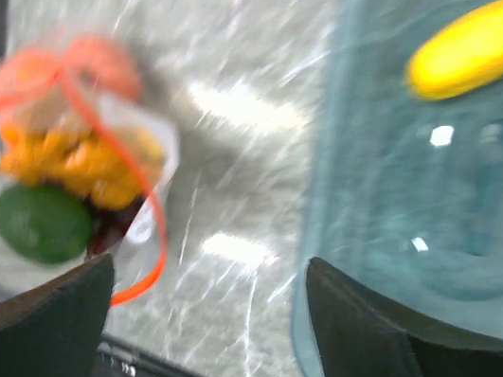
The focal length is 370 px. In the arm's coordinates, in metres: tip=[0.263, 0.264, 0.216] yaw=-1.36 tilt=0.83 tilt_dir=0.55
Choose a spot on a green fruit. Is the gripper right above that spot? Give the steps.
Green fruit: pixel (44, 224)
Going straight down, the gripper lands at: (294, 217)
Gap right in the image ≈ -0.173 m
Gap up in the image ≈ 0.001 m
Image right, in the arm's axes = (cos(yaw), sin(yaw)) = (cos(-1.36), sin(-1.36)) = (0.209, -0.978)
Image up, in the arm's axes = (-sin(yaw), cos(yaw)) = (0.978, 0.209)
Move = gap right × image right + gap up × image up = -0.173 × (0.209, -0.978) + 0.001 × (0.978, 0.209) = (-0.035, 0.169) m
New position = tip + move = (0.263, 0.264) + (-0.035, 0.169) = (0.228, 0.433) m
Distance to move = √((-0.035)² + 0.169²) = 0.173 m
Lined up (within 0.02 m)? 0.173 ≥ 0.02, so no
